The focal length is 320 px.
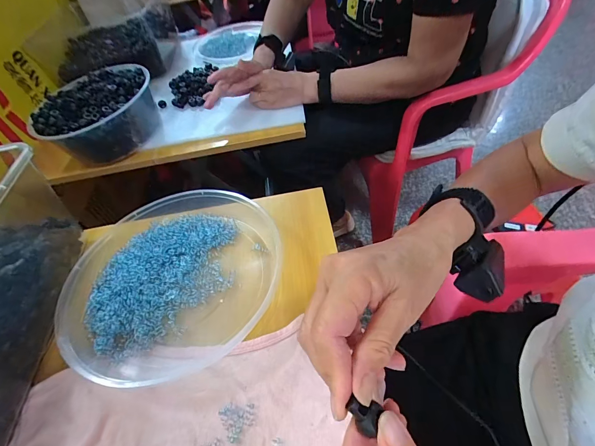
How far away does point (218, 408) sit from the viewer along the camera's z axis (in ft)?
0.912

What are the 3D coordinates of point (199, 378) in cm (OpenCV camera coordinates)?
(-9.1, 14.5, 29.5)

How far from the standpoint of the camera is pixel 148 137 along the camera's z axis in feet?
2.052

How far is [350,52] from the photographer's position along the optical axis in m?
0.704

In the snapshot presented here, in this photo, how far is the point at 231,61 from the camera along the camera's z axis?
0.803m

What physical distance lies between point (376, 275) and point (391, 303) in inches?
0.77

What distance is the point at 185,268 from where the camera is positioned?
0.369 meters

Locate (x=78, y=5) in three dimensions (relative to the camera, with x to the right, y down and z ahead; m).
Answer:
(-0.614, -0.610, 0.888)

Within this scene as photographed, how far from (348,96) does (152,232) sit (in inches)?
17.14

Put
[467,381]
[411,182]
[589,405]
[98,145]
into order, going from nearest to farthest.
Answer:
[589,405] < [467,381] < [98,145] < [411,182]

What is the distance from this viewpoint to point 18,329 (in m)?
0.302

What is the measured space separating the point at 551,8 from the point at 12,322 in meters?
0.887

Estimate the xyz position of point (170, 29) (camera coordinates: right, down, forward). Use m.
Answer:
(-0.374, -0.570, 0.933)

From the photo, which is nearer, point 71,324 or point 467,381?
point 71,324

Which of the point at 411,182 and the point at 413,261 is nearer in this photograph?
the point at 413,261

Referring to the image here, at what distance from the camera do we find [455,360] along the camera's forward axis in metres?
0.394

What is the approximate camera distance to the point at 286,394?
280 mm

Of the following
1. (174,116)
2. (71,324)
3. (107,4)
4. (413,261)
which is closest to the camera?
(413,261)

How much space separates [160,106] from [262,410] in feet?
2.151

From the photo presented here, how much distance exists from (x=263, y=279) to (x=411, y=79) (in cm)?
45.2

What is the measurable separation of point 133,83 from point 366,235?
74.0 cm

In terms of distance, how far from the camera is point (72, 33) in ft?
2.953

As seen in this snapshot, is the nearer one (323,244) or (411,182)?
(323,244)
